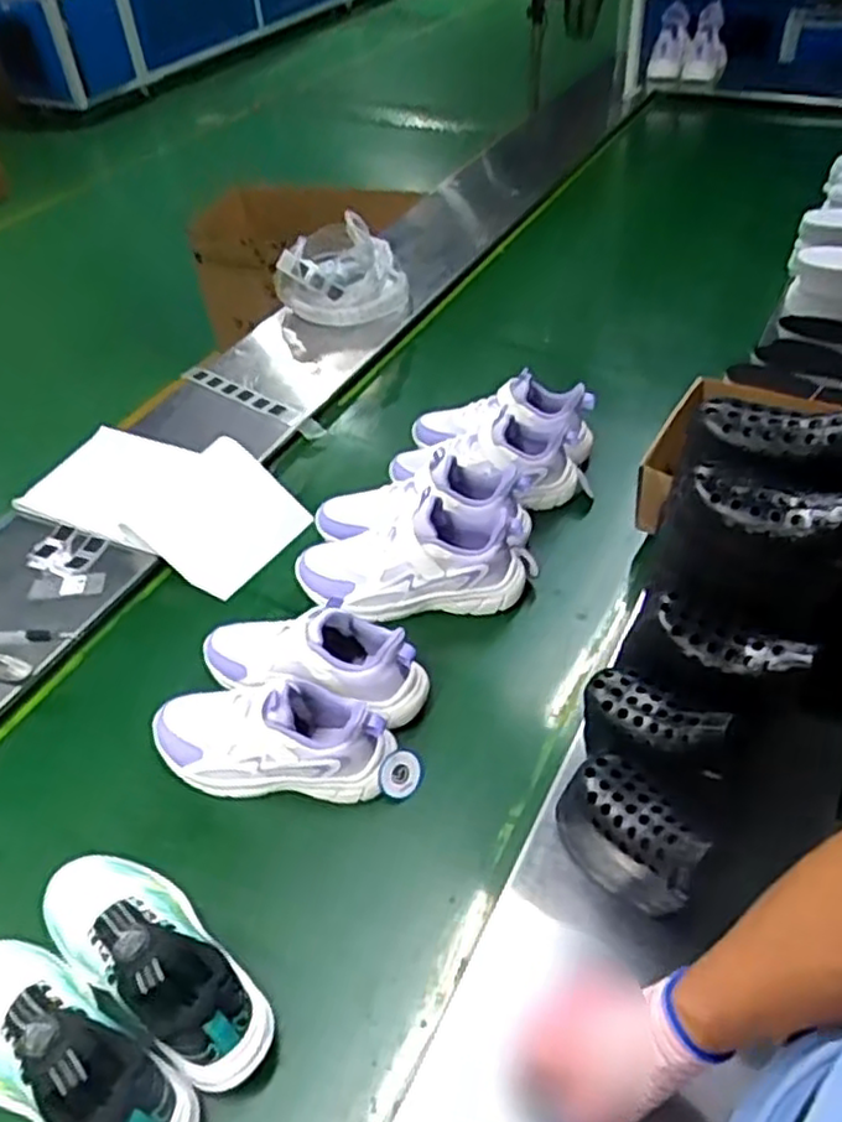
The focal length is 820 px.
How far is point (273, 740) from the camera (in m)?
0.759
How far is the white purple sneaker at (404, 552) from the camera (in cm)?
97.6
